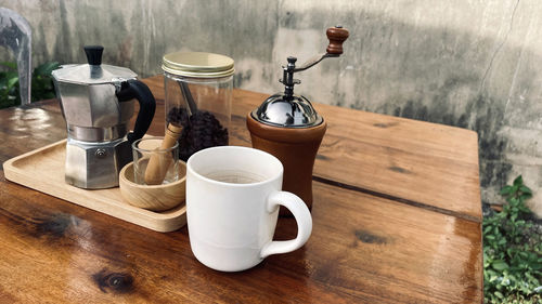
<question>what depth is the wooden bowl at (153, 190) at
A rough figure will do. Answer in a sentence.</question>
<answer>The wooden bowl at (153, 190) appears at a camera distance of 0.68 meters.</answer>
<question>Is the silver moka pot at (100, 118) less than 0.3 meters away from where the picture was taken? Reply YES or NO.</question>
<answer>NO</answer>
